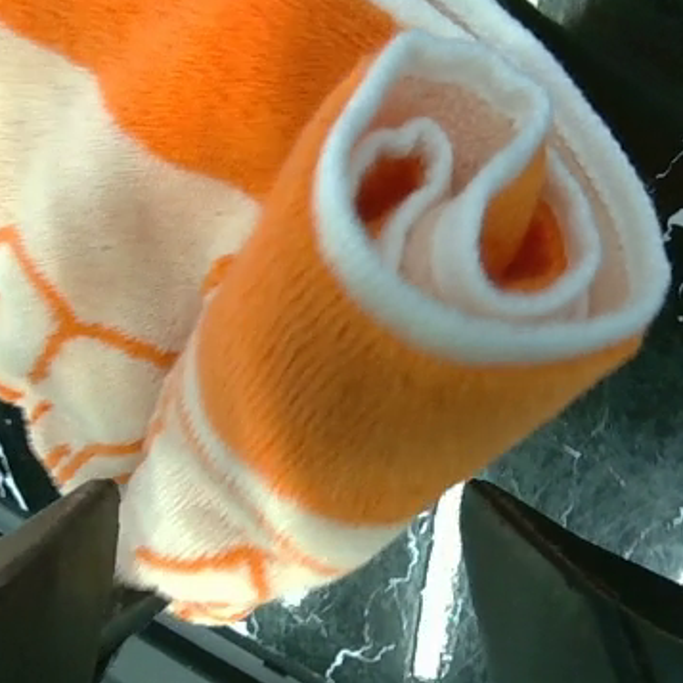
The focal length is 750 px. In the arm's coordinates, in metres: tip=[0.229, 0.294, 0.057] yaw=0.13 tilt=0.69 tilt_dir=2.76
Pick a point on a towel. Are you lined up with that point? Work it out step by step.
Towel: pixel (14, 110)
Spot straight below the gripper: (405, 393)
Offset right in the image ≈ -0.079 m
Offset up in the image ≈ 0.064 m
Image right, in the arm's axes = (cos(yaw), sin(yaw)) = (cos(0.13), sin(0.13)) = (0.992, 0.130)
Image up, in the arm's axes = (-sin(yaw), cos(yaw)) = (-0.130, 0.992)
Move = offset right × image right + offset up × image up = -0.079 × (0.992, 0.130) + 0.064 × (-0.130, 0.992) = (-0.087, 0.053) m
New position = tip + move = (0.229, 0.294) + (-0.087, 0.053) = (0.142, 0.347) m
Length of the move = √((-0.087)² + 0.053²) = 0.102 m
Lined up (within 0.02 m)? 0.102 ≥ 0.02, so no
